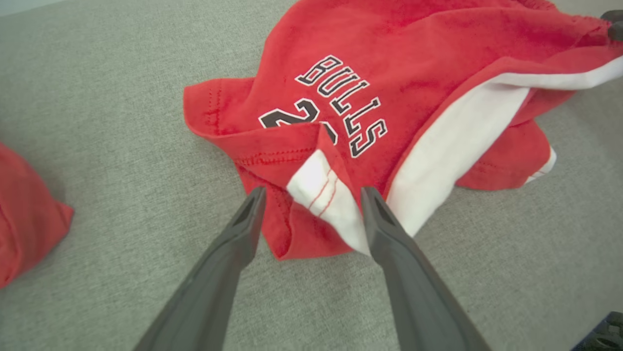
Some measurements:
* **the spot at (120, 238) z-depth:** 114 millimetres
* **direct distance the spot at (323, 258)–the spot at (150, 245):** 85 millimetres
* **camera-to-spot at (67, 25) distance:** 187 millimetres
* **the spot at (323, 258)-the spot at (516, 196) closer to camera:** The spot at (323, 258)
